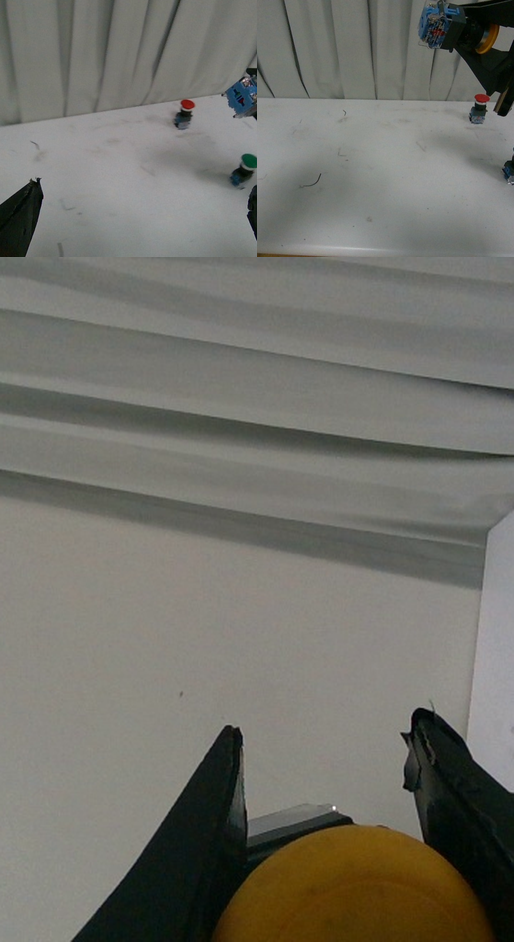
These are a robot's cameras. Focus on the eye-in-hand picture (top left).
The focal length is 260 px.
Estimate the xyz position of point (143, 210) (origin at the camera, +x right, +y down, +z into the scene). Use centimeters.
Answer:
(2.8, 15.4, 48.3)

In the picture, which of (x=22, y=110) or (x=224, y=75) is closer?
(x=22, y=110)

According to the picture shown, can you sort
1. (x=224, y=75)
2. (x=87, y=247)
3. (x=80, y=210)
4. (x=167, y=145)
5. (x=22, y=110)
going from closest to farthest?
(x=87, y=247) < (x=80, y=210) < (x=22, y=110) < (x=167, y=145) < (x=224, y=75)

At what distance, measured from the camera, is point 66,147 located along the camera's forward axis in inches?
23.06

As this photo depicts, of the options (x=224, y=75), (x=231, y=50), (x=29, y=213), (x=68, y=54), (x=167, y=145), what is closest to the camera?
(x=29, y=213)

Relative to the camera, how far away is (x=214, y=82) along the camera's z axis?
806 millimetres

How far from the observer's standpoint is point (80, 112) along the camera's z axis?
679 millimetres

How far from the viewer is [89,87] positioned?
0.626 m

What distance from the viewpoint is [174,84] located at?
74.1 cm

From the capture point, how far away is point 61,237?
1.373 ft

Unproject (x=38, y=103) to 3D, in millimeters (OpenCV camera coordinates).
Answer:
(-212, -59, 594)

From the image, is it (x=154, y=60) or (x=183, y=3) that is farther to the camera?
(x=154, y=60)

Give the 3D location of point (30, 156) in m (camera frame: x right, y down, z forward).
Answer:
(-0.216, 0.061, 0.551)

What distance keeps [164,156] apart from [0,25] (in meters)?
0.432

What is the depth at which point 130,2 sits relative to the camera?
50.5 cm

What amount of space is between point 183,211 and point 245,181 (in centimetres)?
15.5

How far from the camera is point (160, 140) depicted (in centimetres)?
65.0

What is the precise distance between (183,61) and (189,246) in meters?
0.459

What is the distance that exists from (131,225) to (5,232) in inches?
16.11

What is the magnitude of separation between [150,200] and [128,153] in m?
0.134

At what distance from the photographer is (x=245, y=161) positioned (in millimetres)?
521

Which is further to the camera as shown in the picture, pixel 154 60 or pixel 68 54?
pixel 154 60

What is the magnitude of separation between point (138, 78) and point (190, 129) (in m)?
0.198
